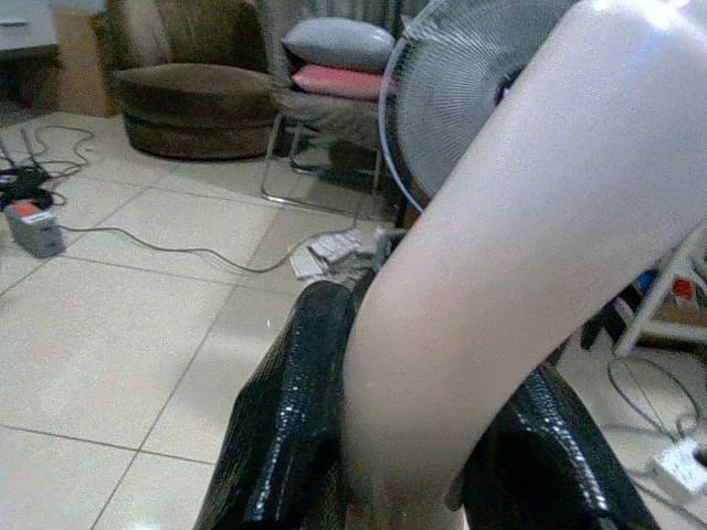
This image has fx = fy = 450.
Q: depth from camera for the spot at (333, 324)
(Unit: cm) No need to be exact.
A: That's 7 cm.
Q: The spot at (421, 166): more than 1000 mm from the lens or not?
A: No.
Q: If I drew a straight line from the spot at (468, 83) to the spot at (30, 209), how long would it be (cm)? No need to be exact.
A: Around 114 cm.
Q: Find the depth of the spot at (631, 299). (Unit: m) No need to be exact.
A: I'd estimate 1.09 m.
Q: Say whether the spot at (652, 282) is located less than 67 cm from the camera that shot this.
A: No.
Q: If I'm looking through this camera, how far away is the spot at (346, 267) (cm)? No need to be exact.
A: About 122 cm.
